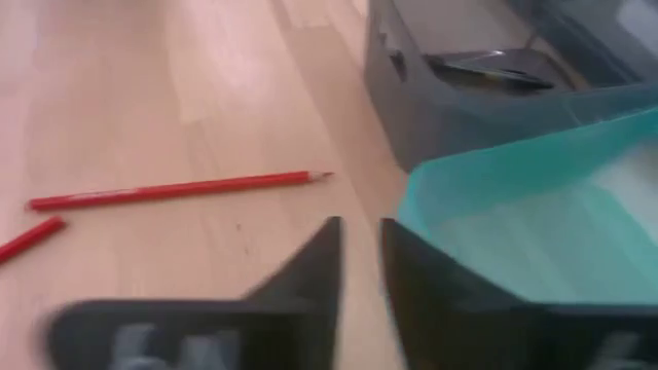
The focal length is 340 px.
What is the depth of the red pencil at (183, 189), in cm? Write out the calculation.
Actual size: about 17.4 cm
Edges: (29, 205), (329, 174)
Size in pixels = sqrt((329 - 29)^2 + (205 - 174)^2) = 302 px
Depth = focal length * actual size / size in pixels = 340 * 17.4 / 302 = 19.6 cm
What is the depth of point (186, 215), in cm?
19.6
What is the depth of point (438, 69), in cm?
27.6
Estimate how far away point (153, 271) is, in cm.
17.8
